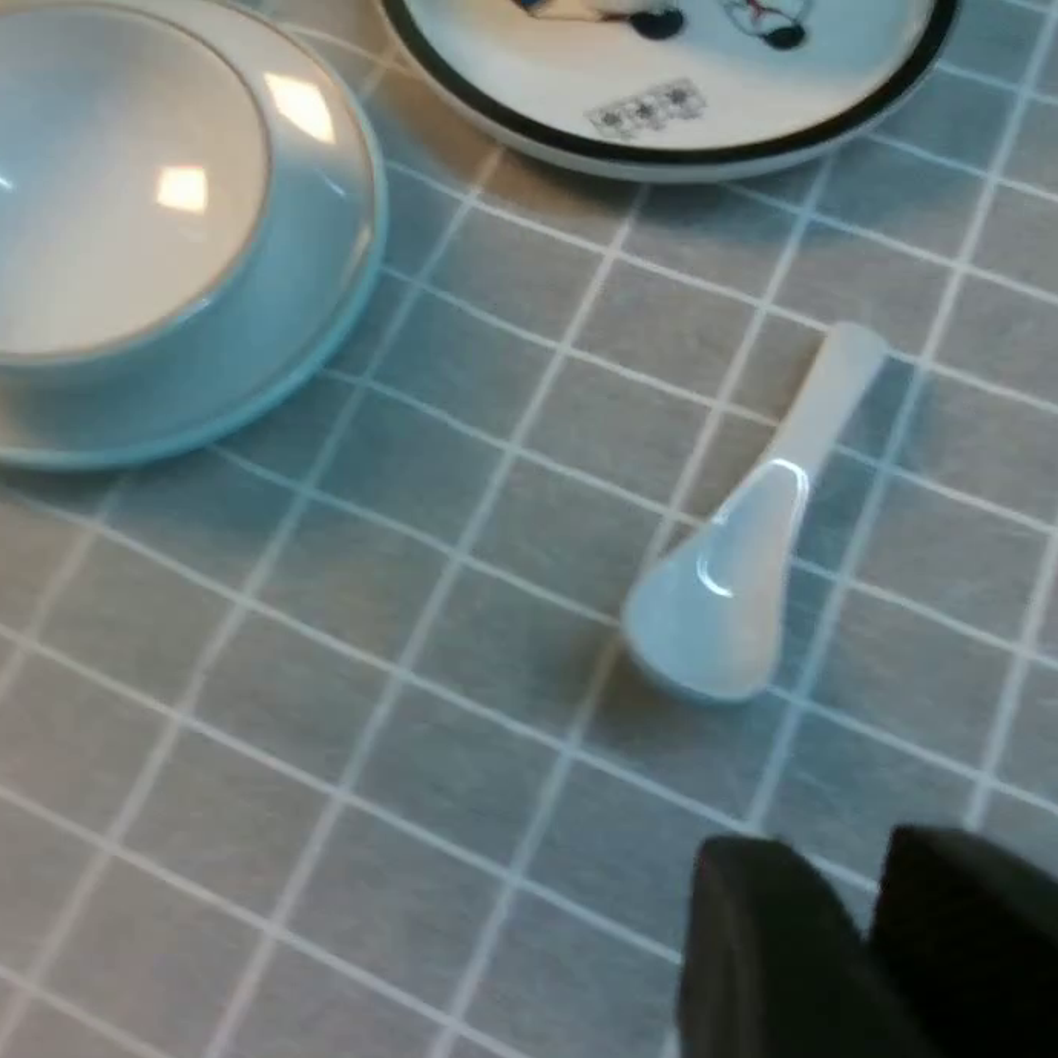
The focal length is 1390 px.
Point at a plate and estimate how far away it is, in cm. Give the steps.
Position in the image: (699, 91)
Endpoints: (437, 89), (911, 89)
Size in pixels = 911 − 437 = 474 px
True size ≈ 14.4 cm
Depth = focal length × true size ÷ size in pixels = 1390 × 14.4 ÷ 474 = 42.2 cm
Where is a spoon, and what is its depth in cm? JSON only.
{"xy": [706, 604], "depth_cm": 36.0}
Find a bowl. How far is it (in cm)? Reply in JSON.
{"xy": [51, 160], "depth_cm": 39.9}
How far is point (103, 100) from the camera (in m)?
0.405
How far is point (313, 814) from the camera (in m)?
0.361
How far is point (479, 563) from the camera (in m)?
0.390
